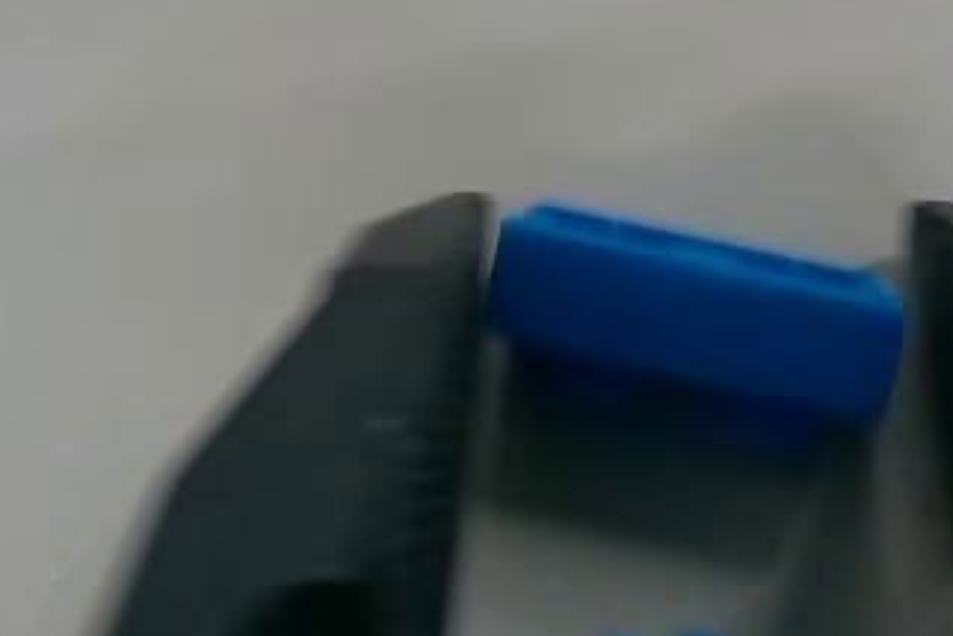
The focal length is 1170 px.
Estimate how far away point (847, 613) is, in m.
0.091
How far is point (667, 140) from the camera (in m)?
0.110
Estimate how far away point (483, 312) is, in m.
0.096
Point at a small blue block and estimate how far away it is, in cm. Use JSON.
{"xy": [694, 309], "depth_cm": 9.1}
